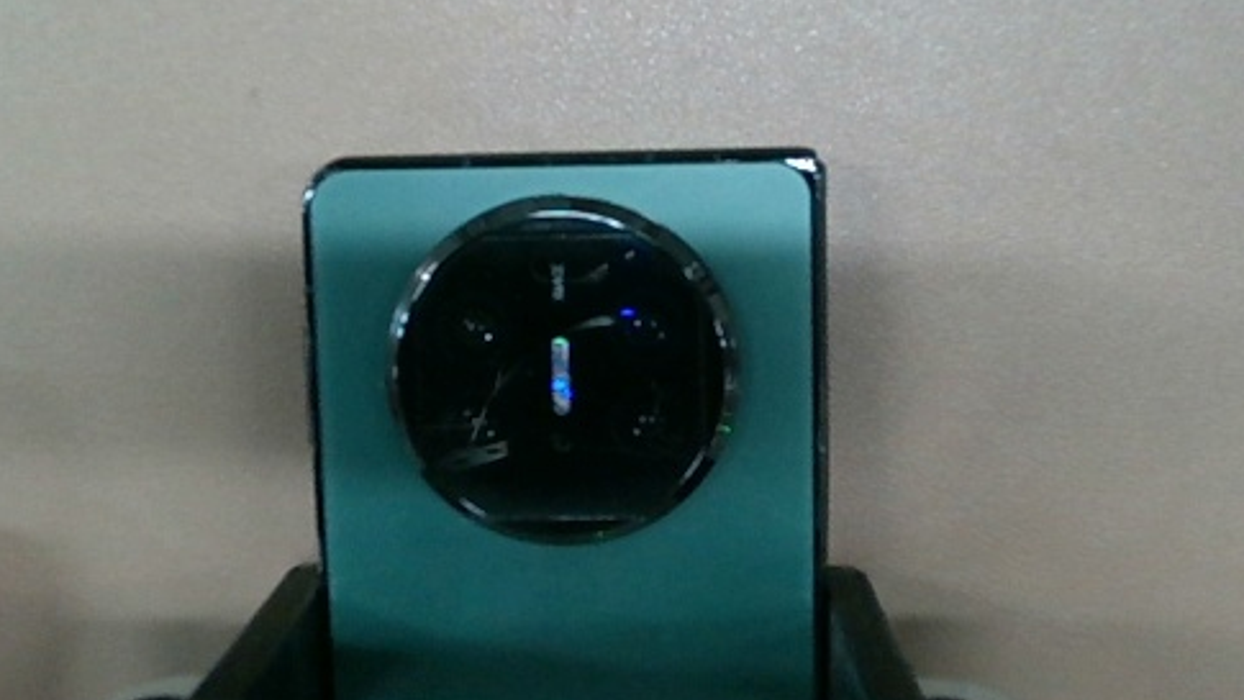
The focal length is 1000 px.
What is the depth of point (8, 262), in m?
0.14
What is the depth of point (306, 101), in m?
0.14
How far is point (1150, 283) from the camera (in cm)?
14.4
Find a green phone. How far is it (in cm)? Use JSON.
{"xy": [570, 347], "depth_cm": 12.6}
